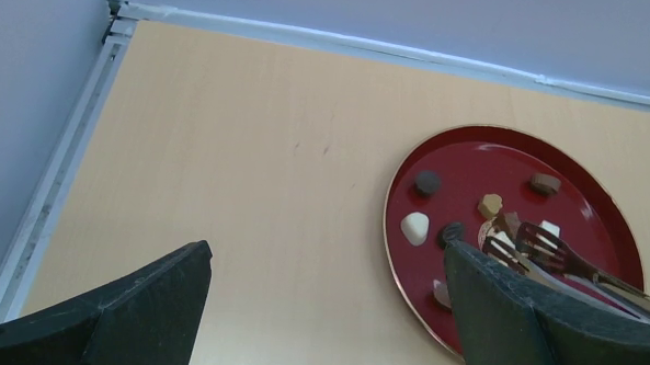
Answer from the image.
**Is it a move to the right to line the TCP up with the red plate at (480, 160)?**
Yes

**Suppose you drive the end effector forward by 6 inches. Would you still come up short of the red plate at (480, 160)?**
Yes

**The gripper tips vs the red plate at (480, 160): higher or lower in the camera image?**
Lower

